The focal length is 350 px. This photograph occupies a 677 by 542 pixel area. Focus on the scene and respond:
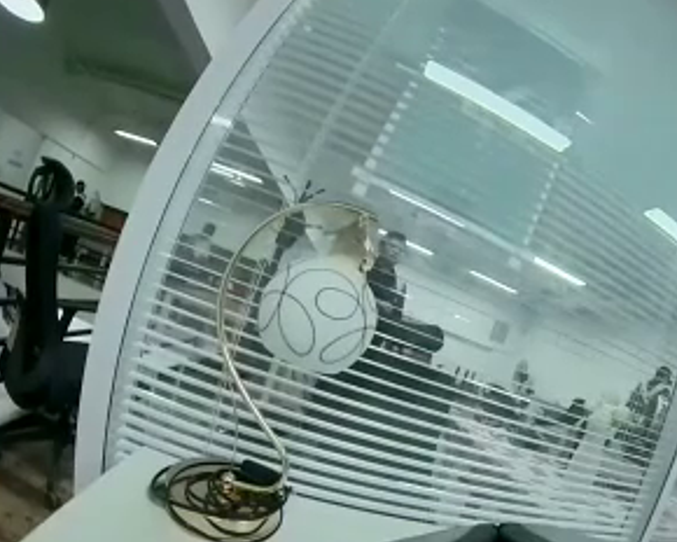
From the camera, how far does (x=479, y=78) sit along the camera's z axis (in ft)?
1.856

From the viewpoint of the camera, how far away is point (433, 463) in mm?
488

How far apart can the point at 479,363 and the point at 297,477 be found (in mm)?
329

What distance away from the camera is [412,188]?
548mm

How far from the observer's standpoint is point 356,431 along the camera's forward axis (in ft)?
1.644

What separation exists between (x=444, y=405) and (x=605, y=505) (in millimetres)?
431

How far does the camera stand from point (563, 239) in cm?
52.6

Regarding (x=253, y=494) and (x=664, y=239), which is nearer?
(x=253, y=494)

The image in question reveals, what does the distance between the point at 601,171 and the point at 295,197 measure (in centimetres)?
53.1

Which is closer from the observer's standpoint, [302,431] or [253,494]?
[253,494]

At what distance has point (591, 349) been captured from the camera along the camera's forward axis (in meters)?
0.499

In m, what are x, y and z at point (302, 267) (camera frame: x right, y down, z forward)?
(-0.036, -0.004, 0.381)

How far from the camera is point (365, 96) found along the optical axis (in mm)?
567

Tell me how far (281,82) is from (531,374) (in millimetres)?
616

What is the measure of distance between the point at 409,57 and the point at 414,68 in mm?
23

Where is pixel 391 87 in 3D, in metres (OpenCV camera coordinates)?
(0.066, -0.295, 0.568)

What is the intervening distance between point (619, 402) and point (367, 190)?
59.6 centimetres

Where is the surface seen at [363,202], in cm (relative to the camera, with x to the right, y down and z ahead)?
(3.4, -10.2, 54.8)

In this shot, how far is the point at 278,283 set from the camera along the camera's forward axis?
38.0cm

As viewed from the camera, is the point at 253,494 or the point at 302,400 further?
the point at 302,400

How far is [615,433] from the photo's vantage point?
18.57 inches
